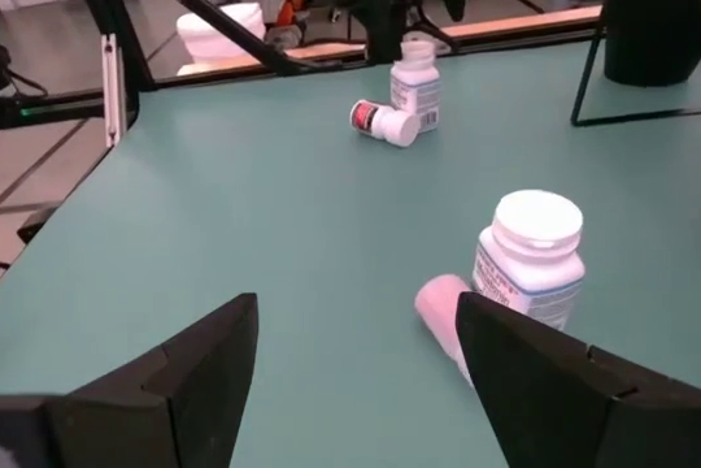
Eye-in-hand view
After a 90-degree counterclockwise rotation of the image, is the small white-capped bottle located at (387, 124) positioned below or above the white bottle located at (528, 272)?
Below

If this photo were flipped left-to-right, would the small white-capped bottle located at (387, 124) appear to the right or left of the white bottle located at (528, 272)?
Right

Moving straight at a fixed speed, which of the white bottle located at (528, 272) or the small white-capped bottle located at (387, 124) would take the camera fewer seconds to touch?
The white bottle

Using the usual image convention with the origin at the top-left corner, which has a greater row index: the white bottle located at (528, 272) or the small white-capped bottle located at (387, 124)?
The white bottle

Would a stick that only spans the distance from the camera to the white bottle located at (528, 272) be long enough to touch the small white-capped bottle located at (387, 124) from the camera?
No

